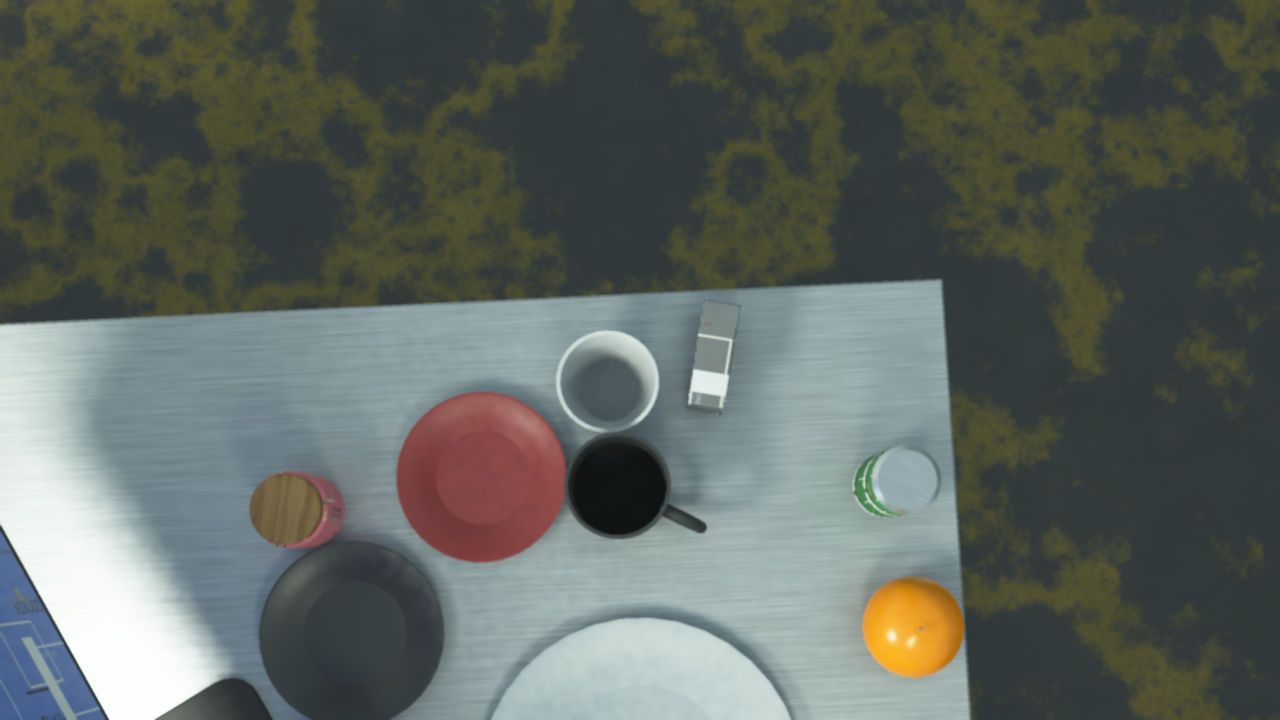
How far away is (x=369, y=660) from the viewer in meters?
1.462

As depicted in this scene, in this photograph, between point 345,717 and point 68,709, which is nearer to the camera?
point 68,709

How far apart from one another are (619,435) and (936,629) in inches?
11.50

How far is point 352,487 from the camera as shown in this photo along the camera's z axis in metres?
1.481

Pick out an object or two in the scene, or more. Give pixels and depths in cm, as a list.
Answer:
- cup (607, 381): 148.5 cm
- box (713, 357): 142.0 cm

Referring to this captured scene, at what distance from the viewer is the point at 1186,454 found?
2.092 m

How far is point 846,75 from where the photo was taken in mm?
2140

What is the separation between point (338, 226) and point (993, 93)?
0.802 m

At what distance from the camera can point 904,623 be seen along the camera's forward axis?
139.5 centimetres

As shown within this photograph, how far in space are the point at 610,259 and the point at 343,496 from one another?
2.335 feet

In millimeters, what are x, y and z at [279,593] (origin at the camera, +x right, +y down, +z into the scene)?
(-295, 191, 1454)

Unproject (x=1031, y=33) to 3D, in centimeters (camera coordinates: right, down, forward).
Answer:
(47.2, -39.4, 214.4)

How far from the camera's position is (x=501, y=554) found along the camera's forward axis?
1456 mm

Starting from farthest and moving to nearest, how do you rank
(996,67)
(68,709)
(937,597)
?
(996,67), (937,597), (68,709)

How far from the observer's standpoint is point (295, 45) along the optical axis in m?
2.147

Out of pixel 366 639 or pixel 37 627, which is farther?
pixel 366 639

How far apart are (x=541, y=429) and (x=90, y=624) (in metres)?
0.407

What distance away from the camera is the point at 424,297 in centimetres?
211.5
